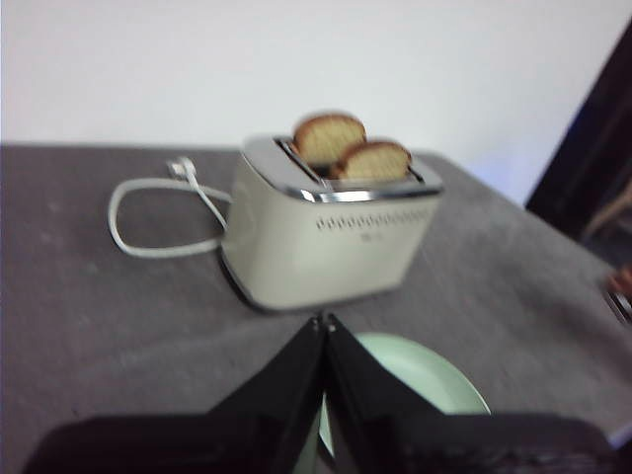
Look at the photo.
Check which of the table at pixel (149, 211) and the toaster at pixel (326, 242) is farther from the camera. The table.
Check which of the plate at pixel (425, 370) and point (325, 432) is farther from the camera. The plate at pixel (425, 370).
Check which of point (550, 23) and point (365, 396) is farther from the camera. Point (550, 23).
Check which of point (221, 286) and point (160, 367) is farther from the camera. Point (221, 286).
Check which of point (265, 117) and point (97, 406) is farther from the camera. Point (265, 117).
